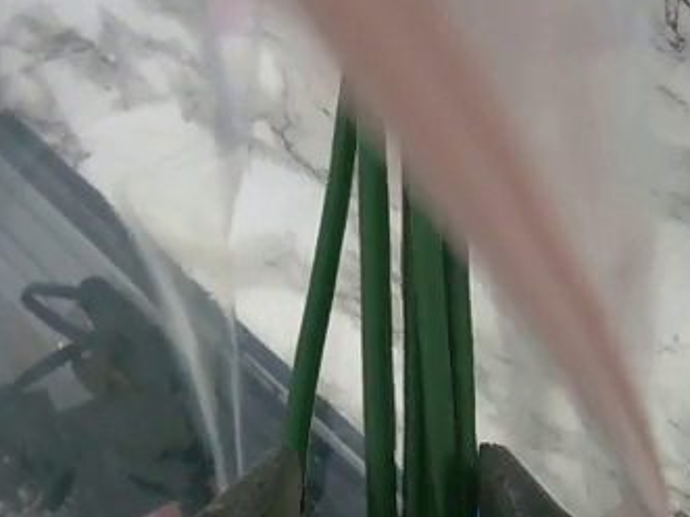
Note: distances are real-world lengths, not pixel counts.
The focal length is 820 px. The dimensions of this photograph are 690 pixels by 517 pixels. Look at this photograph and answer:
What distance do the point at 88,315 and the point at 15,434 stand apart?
5.11 inches

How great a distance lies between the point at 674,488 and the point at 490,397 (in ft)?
0.240

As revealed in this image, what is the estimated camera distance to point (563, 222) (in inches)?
10.03

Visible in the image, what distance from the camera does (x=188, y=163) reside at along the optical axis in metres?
0.389

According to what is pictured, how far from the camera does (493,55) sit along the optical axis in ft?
0.851

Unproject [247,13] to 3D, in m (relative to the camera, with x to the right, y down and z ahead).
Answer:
(-0.038, -0.096, 0.343)

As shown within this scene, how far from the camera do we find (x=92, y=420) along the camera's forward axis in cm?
37.9

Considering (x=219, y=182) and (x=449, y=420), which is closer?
(x=449, y=420)

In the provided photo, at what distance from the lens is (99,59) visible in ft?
1.380

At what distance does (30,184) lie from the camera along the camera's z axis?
0.498 m

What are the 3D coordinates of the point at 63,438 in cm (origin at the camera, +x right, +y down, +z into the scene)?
(-12.1, 7.9, 35.9)

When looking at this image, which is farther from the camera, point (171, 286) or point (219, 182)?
point (171, 286)

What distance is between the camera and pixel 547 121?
25.4 centimetres

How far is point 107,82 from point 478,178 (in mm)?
244

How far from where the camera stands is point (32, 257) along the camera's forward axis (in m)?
0.515

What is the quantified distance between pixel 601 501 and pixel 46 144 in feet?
1.166

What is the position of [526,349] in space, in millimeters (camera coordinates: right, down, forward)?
(63, 32, 280)

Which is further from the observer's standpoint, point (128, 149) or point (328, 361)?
point (128, 149)

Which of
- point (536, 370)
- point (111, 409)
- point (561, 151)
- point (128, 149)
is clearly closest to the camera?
point (561, 151)

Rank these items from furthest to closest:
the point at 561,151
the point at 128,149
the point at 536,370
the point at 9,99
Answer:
the point at 9,99 → the point at 128,149 → the point at 536,370 → the point at 561,151

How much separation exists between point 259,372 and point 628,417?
185 mm

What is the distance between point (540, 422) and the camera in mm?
282

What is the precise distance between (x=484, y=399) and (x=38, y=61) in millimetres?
308
